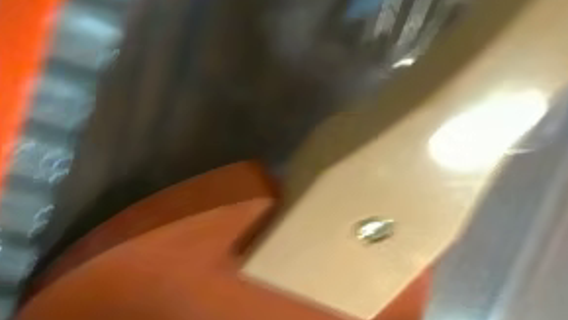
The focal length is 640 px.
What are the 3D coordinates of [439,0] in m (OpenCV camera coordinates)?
(0.030, -0.030, 0.117)

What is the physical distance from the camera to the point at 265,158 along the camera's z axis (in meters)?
0.162

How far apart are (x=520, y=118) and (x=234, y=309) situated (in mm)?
77

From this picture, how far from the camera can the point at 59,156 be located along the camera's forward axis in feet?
0.455

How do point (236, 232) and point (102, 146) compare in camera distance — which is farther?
point (102, 146)

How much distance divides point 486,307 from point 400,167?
94 millimetres

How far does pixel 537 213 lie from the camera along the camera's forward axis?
180 mm

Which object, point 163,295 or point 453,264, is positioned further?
point 453,264

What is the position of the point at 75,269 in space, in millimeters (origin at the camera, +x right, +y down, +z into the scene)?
(-44, 24, 145)

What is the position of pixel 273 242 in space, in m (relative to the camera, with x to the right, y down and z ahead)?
(-0.002, 0.017, 0.131)

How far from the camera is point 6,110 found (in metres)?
0.129

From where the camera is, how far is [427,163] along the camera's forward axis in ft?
0.385

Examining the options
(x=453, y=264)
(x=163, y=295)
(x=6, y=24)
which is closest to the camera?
(x=6, y=24)

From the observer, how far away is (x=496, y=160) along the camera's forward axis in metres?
0.116

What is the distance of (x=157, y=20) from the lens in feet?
0.478

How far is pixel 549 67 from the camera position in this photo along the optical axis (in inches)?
4.10

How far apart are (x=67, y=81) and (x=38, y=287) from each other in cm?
5.0

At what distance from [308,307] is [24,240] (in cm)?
6.2

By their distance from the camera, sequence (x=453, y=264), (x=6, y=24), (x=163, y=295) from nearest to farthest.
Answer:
(x=6, y=24) → (x=163, y=295) → (x=453, y=264)

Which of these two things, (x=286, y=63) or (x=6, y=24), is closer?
(x=6, y=24)

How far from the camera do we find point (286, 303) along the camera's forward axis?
0.479 ft
